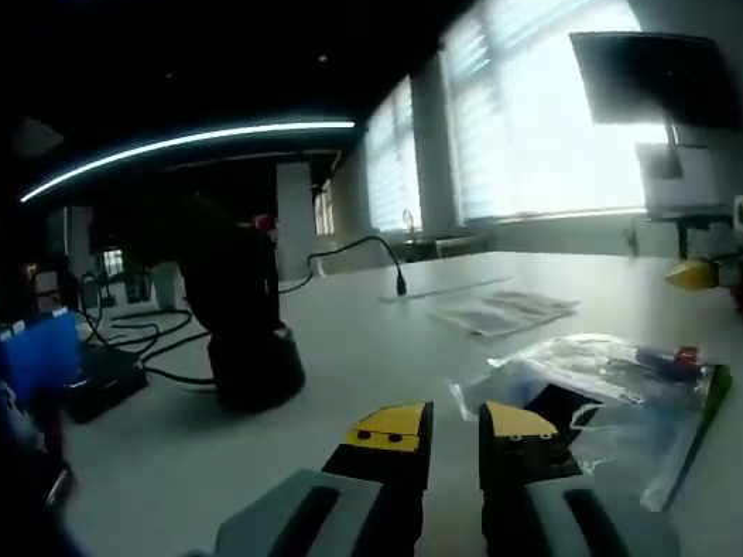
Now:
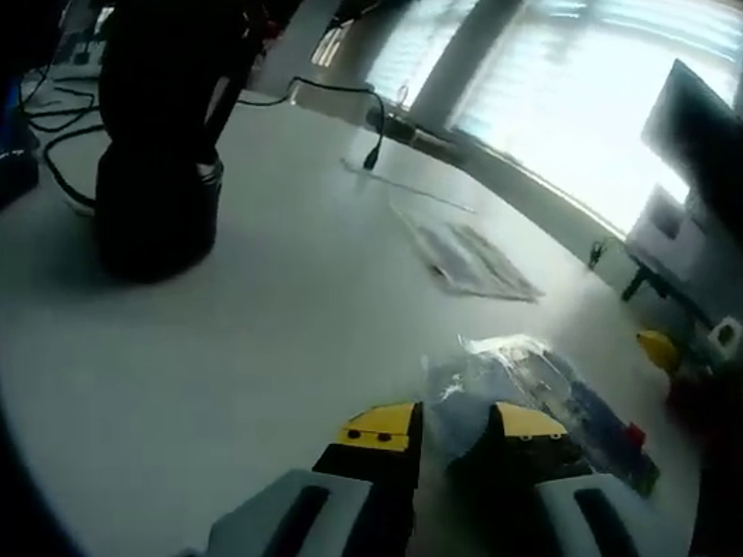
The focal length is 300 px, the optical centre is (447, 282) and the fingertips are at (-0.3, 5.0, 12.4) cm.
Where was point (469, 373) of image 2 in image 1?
[497, 381]
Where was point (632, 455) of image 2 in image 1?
[689, 373]
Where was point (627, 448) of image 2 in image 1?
[681, 371]
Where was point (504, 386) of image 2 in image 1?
[538, 375]
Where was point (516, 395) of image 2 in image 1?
[550, 377]
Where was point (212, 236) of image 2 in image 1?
[302, 372]
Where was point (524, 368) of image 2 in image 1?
[558, 358]
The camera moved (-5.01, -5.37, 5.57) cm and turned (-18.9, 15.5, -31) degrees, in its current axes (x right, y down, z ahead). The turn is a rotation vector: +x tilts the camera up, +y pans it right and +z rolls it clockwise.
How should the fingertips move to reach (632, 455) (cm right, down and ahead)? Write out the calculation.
Same point in image 1: (689, 373)
Lens distortion: significant, but it mostly cancels in the depth
Without the rotation = (689, 373) rotated by (18.9, -15.5, 31) degrees = (528, 339)
Parallax in y = 339 - 455 = -116 px
Pixels from centre = 339 - 282 = 57 px
Depth = (focal length · move down - pixels from centre · move ahead) / parallax = (300 · (-5.37) - 57 · 5.57) / (-116) = (-1611 - 317.49) / (-116) = -1928.49 / (-116) = 16.6 cm
Right of the camera ≈ 14.0 cm
Down from the camera ≈ 13.1 cm
Offset = (right, down, depth) - fingertips = (14.0, 13.1, 16.6) - (-0.3, 5.0, 12.4) = (14.3, 8.1, 4.2) cm
If I closed now, would that point be between the fingertips? no
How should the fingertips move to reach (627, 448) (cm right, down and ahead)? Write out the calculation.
Same point in image 1: (681, 371)
Lens distortion: significant, but it mostly cancels in the depth
Without the rotation = (681, 371) rotated by (18.9, -15.5, 31) degrees = (524, 335)
Parallax in y = 335 - 448 = -113 px
Pixels from centre = 335 - 282 = 53 px
Depth = (focal length · move down - pixels from centre · move ahead) / parallax = (300 · (-5.37) - 53 · 5.57) / (-113) = (-1611 - 295.21) / (-113) = -1906.21 / (-113) = 16.9 cm
Right of the camera ≈ 13.6 cm
Down from the camera ≈ 12.5 cm
Offset = (right, down, depth) - fingertips = (13.6, 12.5, 16.9) - (-0.3, 5.0, 12.4) = (13.9, 7.5, 4.5) cm
If I closed now, would that point be between the fingertips? no
